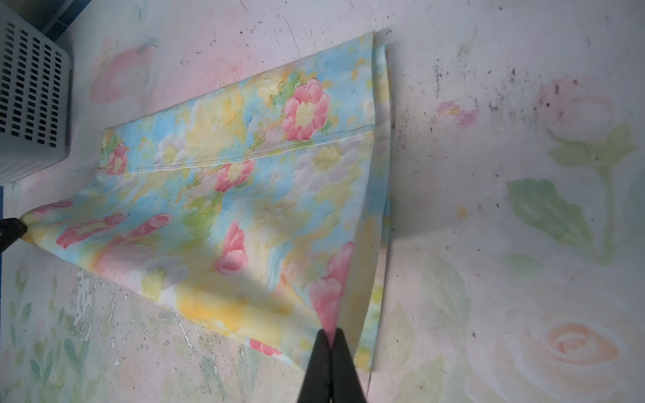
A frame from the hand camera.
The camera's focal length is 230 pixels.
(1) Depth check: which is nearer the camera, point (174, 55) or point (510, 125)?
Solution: Point (510, 125)
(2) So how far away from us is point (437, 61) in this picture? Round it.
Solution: About 18 cm
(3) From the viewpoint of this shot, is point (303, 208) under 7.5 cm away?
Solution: No
